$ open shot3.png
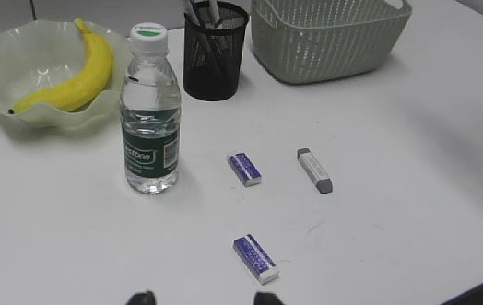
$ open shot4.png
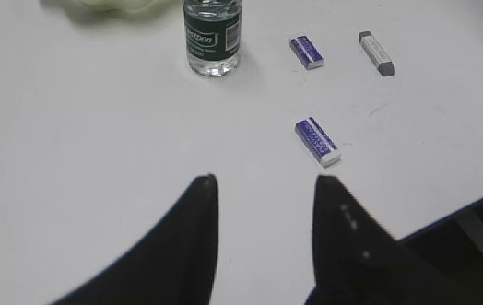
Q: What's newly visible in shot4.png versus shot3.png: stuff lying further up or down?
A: down
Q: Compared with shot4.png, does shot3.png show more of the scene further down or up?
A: up
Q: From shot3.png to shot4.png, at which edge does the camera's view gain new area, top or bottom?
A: bottom
